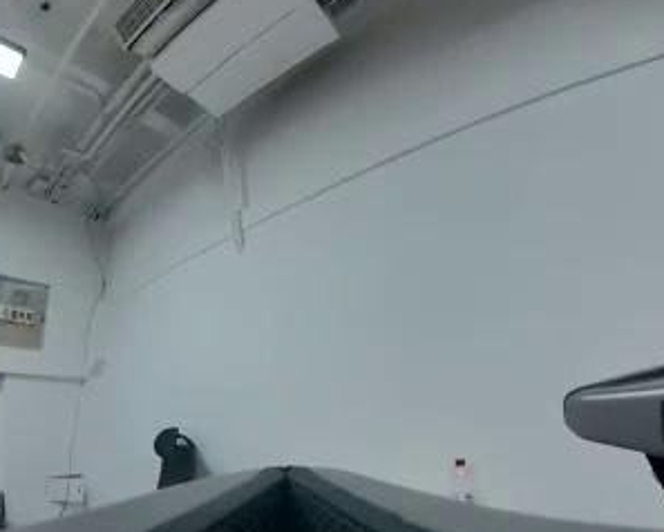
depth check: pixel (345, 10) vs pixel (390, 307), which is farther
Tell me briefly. Between pixel (390, 307) and pixel (345, 10), the one that lies farther from the camera is pixel (345, 10).
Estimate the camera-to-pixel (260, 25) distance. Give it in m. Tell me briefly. In camera coordinates, pixel (260, 25) has a depth of 1.57 m.
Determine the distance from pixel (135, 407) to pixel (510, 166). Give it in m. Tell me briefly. In the real scene, pixel (135, 407) and pixel (510, 166) are separated by 2.58 m, point to point.
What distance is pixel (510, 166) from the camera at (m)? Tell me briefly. Measured from the camera, pixel (510, 166) is 1.24 m away.
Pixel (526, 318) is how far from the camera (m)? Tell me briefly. From the viewpoint of this photo, pixel (526, 318) is 1.05 m away.
